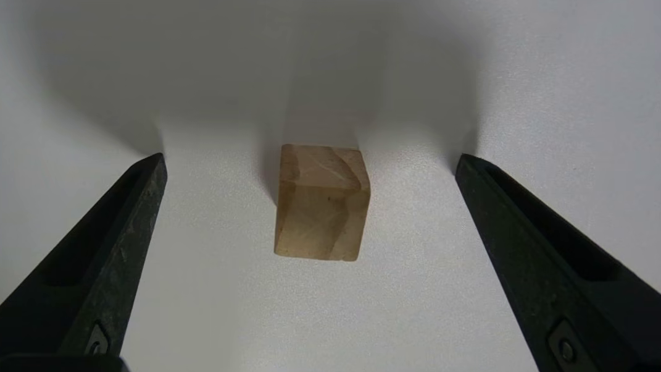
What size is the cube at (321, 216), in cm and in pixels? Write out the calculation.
True size ≈ 3.6 cm
Edge pixels: (319, 259), (327, 145)
Size in pixels = √((327 - 319)² + (259 - 145)²) = 114 px
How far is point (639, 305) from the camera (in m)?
0.070
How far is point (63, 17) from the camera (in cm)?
11.5
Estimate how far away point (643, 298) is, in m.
0.071
